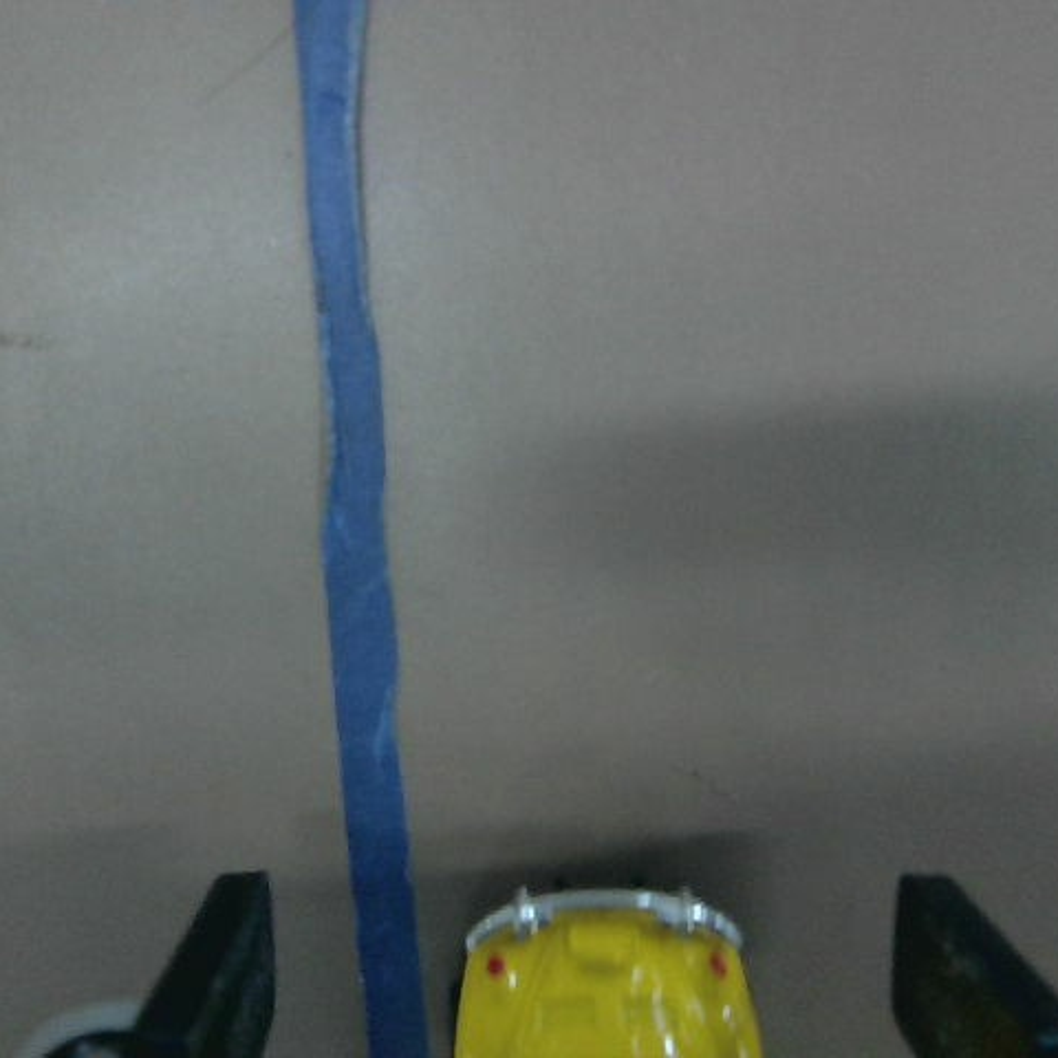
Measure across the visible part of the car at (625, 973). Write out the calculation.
True size ≈ 4.3 cm
Endpoints: (463, 973), (743, 973)
Size in pixels = 743 - 463 = 280 px
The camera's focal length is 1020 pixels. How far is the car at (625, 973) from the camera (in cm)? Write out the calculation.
Depth = focal length × true size / size in pixels = 1020 × 4.3 / 280 = 15.7 cm
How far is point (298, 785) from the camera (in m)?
0.17
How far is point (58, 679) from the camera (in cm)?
17.2
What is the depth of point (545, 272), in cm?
16.1
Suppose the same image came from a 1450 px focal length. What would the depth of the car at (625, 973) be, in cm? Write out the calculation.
Depth = focal length × true size / size in pixels = 1450 × 4.3 / 280 = 22.3 cm
